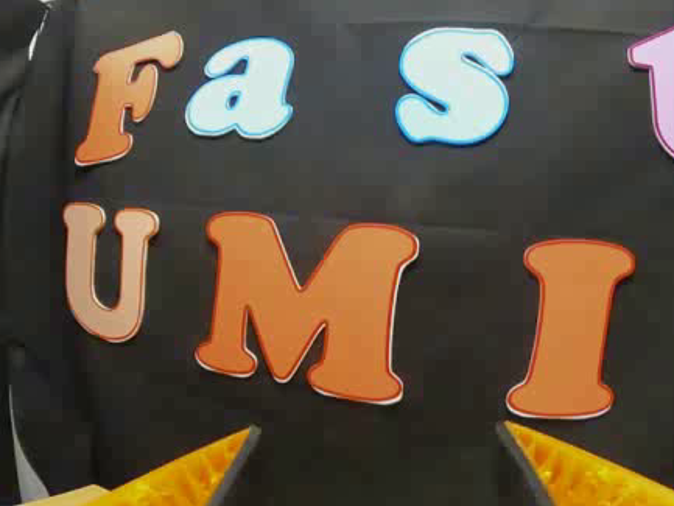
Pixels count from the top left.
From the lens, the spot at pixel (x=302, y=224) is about 76.9 cm away.
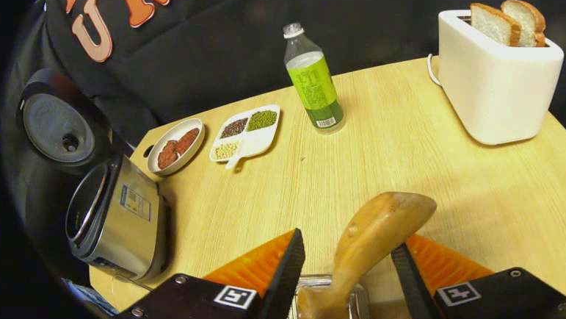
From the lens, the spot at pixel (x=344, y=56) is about 49.6 cm away.
